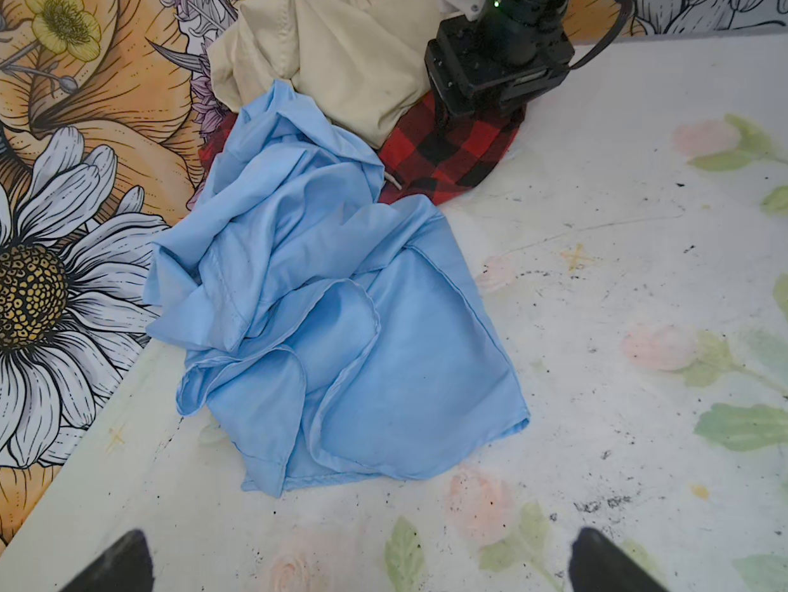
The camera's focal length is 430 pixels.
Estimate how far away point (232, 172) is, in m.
0.416
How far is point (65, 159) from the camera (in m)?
0.434
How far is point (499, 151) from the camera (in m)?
0.433
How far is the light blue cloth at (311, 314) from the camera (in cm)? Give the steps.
True size ≈ 31.4 cm
Edge pixels: (230, 134), (383, 473)
Size in pixels = √((383 − 230)² + (473 − 134)²) = 372 px
Distance = focal length × true size / size in pixels = 430 × 31.4 / 372 = 36.3 cm
